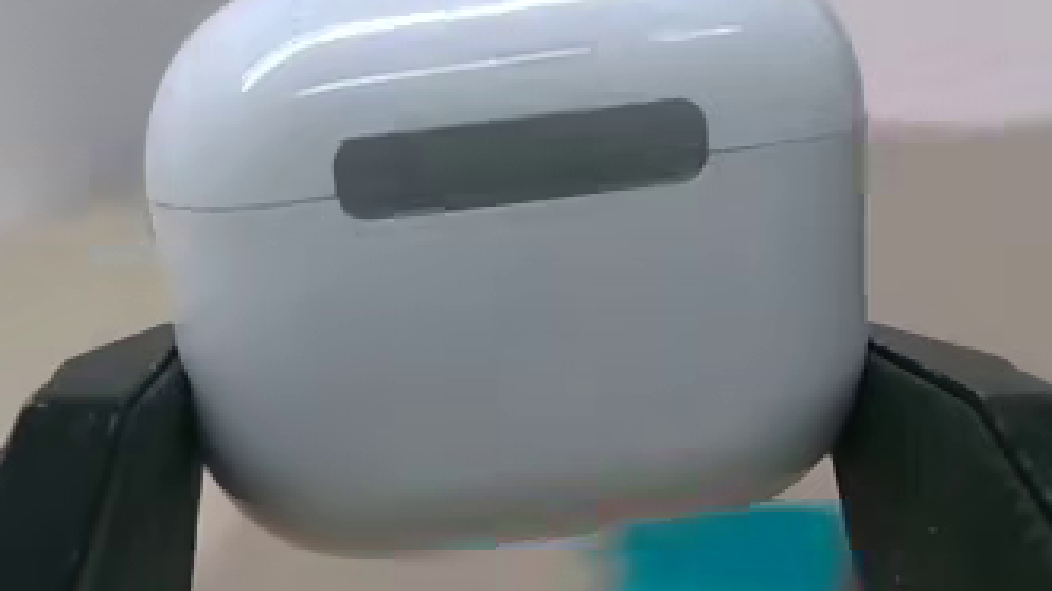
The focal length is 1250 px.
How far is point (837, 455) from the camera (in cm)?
9.4
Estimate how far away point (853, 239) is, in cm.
8.6
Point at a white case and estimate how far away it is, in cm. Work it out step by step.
Location: (510, 214)
Opposite edges: (173, 288), (860, 197)
Span in pixels = √((860 - 173)² + (288 - 197)²) = 693 px
True span ≈ 4.7 cm
Distance = focal length · true span / span in pixels = 1250 · 4.7 / 693 = 8.5 cm
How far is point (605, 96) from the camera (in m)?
0.081
